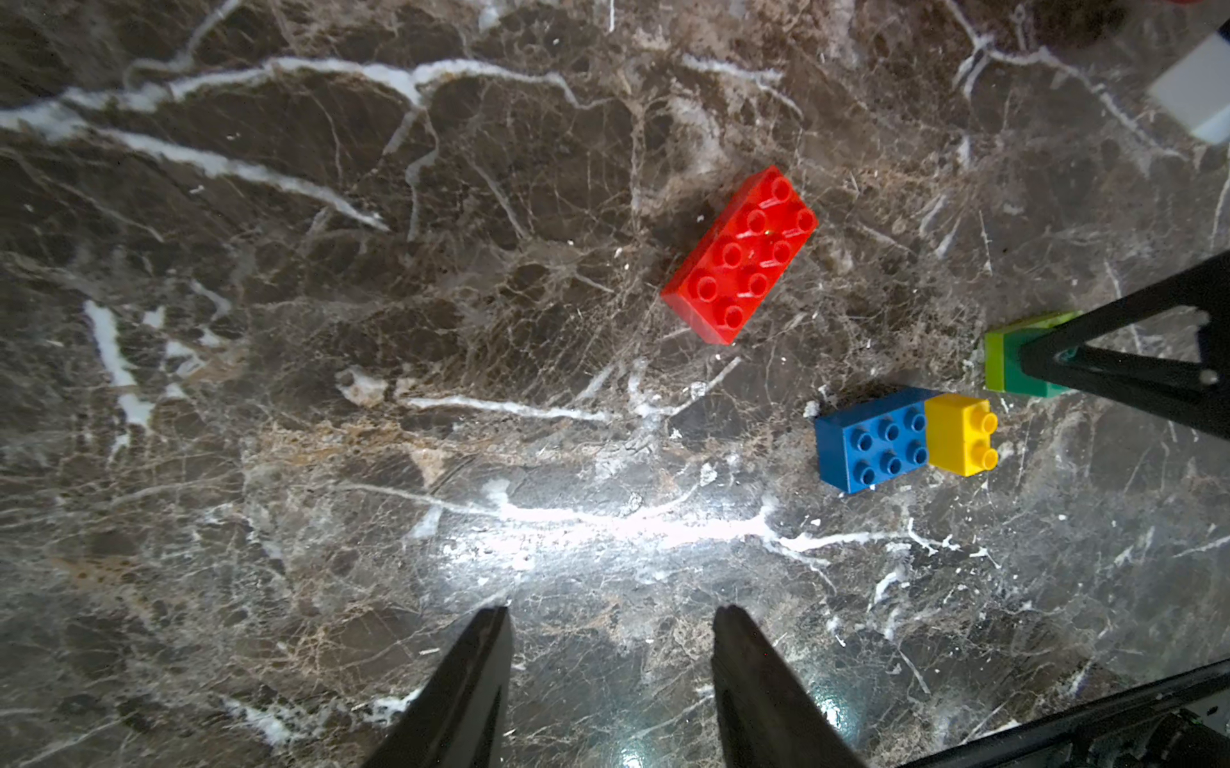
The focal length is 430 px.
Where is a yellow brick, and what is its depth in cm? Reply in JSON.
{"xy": [958, 432], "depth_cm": 19.8}
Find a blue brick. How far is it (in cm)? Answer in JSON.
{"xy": [865, 445], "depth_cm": 20.2}
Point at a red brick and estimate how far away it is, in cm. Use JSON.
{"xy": [738, 256], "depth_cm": 17.1}
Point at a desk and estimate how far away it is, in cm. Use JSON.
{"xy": [332, 398], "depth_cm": 15.8}
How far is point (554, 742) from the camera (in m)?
0.202
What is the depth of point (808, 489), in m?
0.223
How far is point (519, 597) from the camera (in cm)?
18.8
